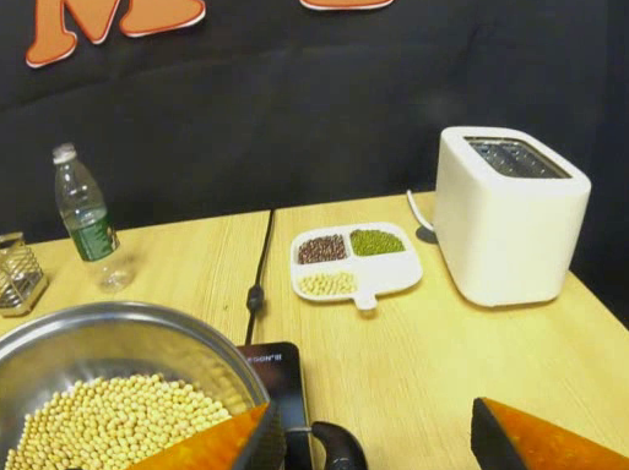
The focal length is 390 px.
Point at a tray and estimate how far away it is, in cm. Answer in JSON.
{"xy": [354, 262], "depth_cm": 47.5}
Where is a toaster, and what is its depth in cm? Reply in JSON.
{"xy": [510, 213], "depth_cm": 34.1}
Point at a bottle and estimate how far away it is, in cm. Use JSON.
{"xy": [85, 219], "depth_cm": 40.2}
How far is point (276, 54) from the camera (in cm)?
57.9
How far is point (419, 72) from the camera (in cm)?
64.5
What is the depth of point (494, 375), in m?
0.329
